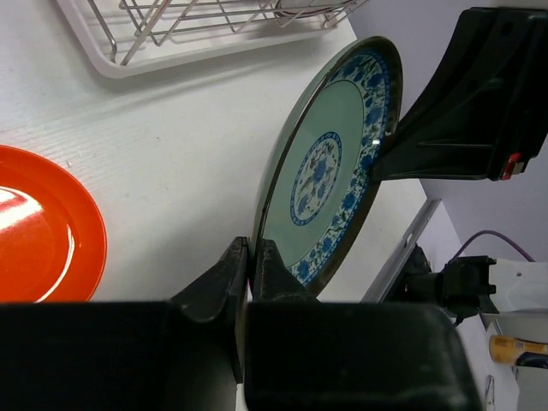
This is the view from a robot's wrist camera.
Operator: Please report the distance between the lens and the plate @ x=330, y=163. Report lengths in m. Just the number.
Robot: 0.194
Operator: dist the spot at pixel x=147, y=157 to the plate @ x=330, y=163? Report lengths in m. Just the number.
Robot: 0.212
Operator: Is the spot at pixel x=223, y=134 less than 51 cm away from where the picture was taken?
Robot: yes
